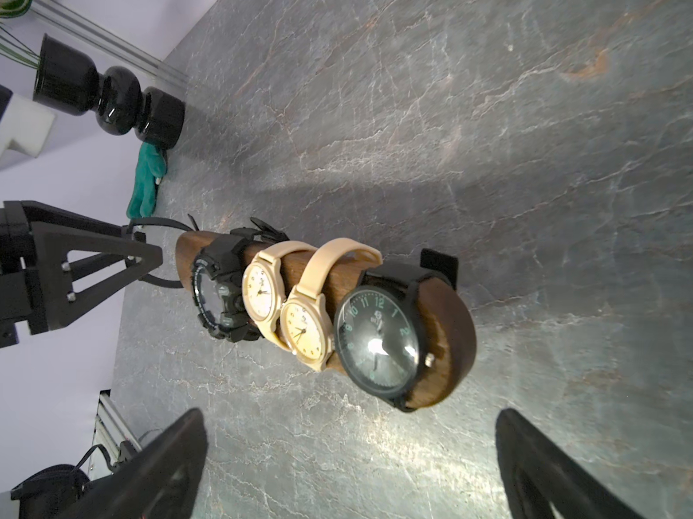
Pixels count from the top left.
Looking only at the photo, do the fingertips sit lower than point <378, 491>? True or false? False.
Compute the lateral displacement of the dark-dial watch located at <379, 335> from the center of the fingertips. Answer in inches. About 0.4 in to the right, I think.
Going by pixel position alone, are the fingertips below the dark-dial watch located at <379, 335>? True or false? True.
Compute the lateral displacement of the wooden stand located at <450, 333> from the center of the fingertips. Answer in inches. About 1.4 in to the right, I think.
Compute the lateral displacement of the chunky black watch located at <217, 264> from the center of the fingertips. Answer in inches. About 3.1 in to the left, I think.
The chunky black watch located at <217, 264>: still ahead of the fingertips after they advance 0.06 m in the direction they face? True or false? true
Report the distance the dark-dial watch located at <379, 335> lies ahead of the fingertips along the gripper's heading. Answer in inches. The dark-dial watch located at <379, 335>: 1.1 in.
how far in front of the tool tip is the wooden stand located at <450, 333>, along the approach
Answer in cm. Something like 2.0 cm.
